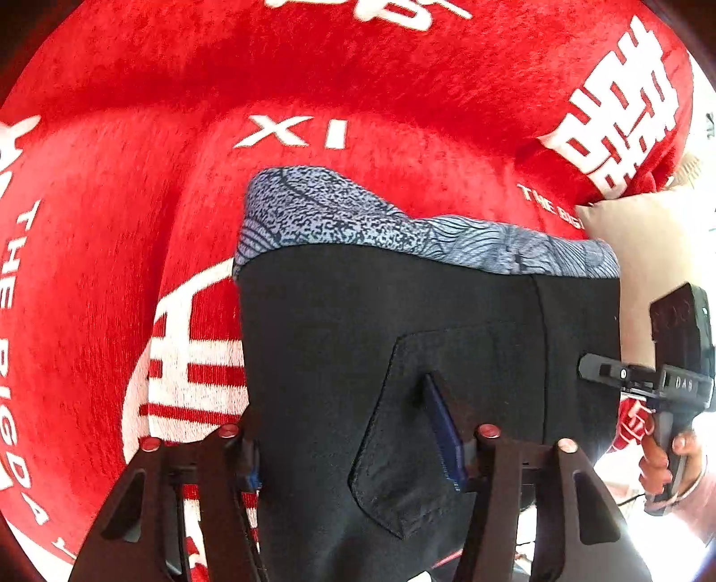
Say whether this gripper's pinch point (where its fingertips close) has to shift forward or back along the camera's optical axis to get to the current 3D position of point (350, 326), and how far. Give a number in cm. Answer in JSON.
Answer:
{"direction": "back", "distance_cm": 3.0}

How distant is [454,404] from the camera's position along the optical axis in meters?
0.090

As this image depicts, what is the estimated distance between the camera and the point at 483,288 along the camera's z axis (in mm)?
139

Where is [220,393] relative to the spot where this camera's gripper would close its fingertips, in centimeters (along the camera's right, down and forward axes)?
(-8.9, 2.2, 2.4)

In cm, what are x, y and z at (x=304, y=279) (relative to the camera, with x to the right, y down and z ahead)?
(-2.0, -0.9, 9.8)

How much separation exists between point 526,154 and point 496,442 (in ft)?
1.283

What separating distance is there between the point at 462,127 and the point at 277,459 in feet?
1.153

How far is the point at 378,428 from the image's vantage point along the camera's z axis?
0.096 m

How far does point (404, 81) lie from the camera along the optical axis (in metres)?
0.200

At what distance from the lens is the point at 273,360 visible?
91mm

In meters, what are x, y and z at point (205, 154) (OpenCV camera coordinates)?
(-0.141, -0.137, 0.195)

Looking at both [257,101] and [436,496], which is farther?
[257,101]

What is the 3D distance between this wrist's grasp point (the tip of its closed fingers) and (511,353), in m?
0.086

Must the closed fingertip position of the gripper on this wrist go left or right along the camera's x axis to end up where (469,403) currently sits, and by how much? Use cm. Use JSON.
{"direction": "right", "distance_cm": 5.2}

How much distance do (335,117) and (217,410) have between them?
279 mm

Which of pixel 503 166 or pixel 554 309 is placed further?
pixel 503 166

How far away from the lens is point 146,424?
136 mm

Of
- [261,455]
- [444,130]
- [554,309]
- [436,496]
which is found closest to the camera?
[261,455]

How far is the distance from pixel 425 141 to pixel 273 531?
34.1 centimetres

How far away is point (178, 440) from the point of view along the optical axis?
137 mm

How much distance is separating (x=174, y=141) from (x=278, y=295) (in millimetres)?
227

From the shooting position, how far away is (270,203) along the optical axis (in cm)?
10.6

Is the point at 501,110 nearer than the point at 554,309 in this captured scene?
No

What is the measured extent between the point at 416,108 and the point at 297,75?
129 millimetres

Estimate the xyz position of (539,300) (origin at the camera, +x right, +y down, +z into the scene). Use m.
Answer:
(0.116, -0.003, 0.151)

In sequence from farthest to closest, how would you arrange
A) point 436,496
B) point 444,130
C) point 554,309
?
point 444,130, point 554,309, point 436,496

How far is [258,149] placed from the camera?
205mm
